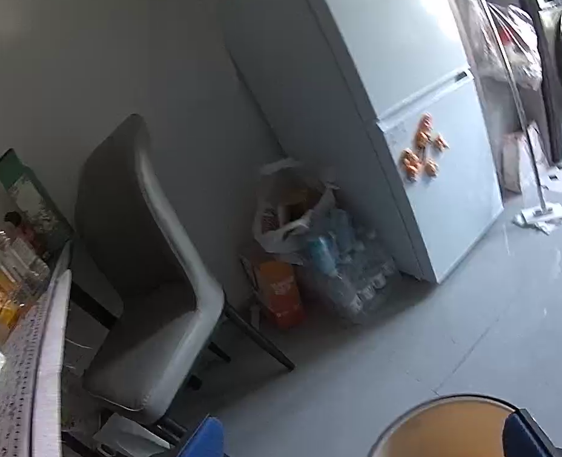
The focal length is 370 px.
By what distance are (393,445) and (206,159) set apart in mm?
1063

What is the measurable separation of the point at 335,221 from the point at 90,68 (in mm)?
941

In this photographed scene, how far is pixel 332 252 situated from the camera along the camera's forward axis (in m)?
1.07

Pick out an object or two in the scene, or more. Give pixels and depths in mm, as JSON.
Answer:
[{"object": "grey chair", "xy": [150, 288], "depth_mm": 1100}, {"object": "fridge", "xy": [392, 76], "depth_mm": 852}]

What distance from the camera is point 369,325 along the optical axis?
3.675 ft

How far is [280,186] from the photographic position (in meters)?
1.26

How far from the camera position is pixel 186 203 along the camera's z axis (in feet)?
4.11

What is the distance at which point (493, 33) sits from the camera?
0.99m

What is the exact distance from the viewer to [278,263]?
1.22 m

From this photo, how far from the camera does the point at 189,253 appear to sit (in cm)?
85.4

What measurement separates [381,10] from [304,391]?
42.40 inches

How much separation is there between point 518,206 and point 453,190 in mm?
403

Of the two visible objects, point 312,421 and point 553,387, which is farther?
point 312,421

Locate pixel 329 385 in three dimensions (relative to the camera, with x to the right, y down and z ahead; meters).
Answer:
(0.132, 0.453, 1.009)

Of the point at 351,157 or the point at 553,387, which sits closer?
the point at 553,387

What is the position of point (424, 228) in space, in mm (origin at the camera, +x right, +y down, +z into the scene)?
(406, -7, 1009)

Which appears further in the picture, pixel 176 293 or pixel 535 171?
pixel 535 171

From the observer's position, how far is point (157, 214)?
0.80 m
